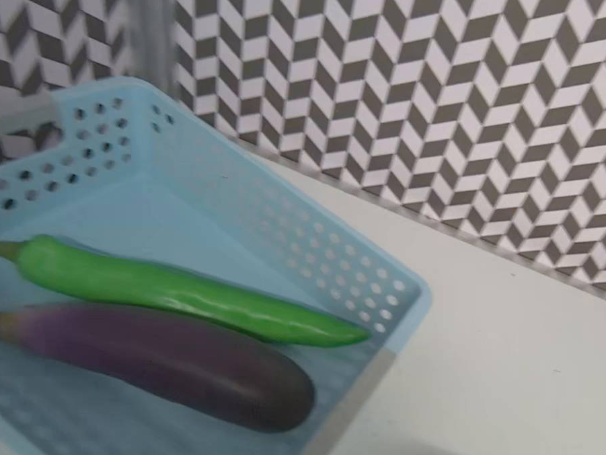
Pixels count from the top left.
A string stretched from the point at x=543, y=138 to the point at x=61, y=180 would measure 42.7 cm.
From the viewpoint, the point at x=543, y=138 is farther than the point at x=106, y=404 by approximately 9.7 cm.
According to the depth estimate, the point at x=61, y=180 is 41.3 cm from the camera.
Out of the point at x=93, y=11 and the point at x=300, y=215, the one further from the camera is the point at x=93, y=11.
